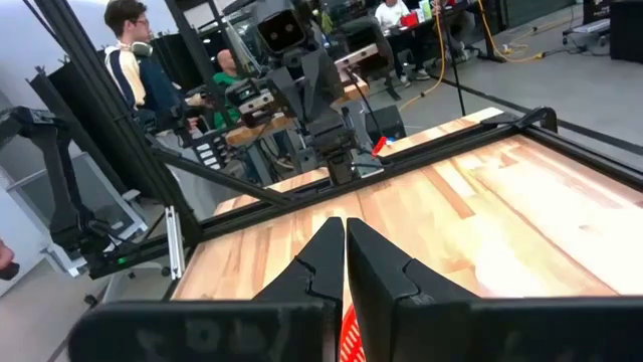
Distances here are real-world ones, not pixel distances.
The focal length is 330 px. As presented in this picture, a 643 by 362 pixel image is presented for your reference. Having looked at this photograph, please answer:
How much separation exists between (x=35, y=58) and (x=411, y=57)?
438.7 centimetres

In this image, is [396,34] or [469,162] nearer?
[469,162]

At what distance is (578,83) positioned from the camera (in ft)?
9.249

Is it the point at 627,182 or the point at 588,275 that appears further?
the point at 627,182

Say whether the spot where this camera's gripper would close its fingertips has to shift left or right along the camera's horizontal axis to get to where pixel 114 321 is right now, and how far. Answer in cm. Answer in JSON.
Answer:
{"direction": "left", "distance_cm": 3.2}

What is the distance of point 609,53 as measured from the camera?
314.2cm

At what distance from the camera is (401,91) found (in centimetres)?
446.7

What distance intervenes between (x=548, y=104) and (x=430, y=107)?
3.652 ft

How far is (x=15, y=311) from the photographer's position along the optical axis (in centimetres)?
268.6

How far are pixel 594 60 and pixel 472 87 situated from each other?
3.565 ft

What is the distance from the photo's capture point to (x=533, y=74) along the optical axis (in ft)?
11.067

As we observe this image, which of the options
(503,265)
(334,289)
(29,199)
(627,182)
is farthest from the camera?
(29,199)

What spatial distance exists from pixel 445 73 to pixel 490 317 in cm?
496.9

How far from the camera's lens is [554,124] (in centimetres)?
62.3

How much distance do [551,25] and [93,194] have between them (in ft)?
19.165

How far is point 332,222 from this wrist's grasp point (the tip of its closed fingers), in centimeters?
1.1

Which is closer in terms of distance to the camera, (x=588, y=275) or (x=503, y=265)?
(x=588, y=275)

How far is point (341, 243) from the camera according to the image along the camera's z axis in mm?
84

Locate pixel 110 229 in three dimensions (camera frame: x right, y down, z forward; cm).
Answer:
(-50.3, 12.3, 77.5)

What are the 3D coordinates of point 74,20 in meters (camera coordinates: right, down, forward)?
(-0.420, -0.270, 0.553)

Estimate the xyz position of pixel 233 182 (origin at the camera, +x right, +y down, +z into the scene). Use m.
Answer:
(-0.181, 0.008, 0.684)

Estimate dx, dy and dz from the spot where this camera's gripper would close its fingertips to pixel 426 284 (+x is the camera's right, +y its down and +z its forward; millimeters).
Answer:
(10, 2, -46)

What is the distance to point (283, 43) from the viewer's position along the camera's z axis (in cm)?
35.0

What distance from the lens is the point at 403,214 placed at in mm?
558

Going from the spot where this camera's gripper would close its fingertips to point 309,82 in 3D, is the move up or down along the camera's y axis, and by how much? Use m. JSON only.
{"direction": "up", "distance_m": 0.115}

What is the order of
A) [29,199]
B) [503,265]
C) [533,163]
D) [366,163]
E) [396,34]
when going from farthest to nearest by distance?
[396,34] > [29,199] > [366,163] > [533,163] > [503,265]

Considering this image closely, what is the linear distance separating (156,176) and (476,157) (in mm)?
643
